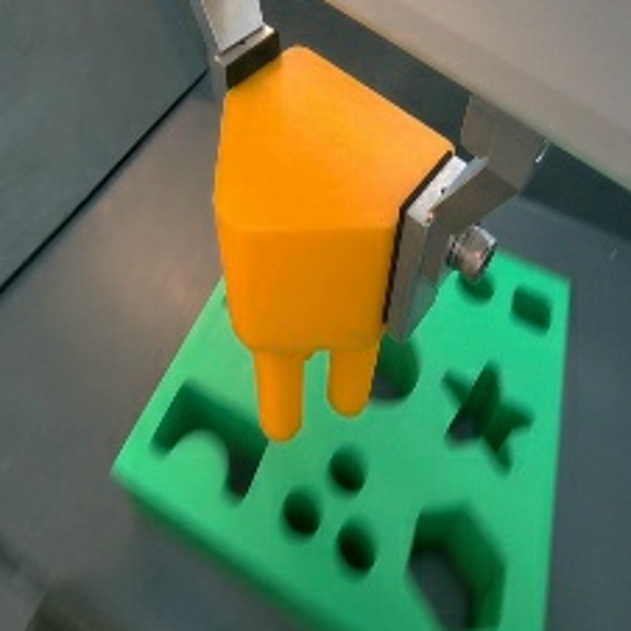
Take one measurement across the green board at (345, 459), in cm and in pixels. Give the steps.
True span ≈ 24.5 cm
Endpoints: (128, 445), (554, 473)
Span in pixels = sqrt((554 - 128)^2 + (473 - 445)^2) = 427 px
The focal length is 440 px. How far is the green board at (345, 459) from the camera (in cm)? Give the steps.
Depth = focal length * true span / span in pixels = 440 * 24.5 / 427 = 25.2 cm
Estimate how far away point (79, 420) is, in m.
0.309
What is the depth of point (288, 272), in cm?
10.9
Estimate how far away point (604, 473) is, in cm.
30.3
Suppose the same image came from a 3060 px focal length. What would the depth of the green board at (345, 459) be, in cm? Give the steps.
Depth = focal length * true span / span in pixels = 3060 * 24.5 / 427 = 175.6 cm
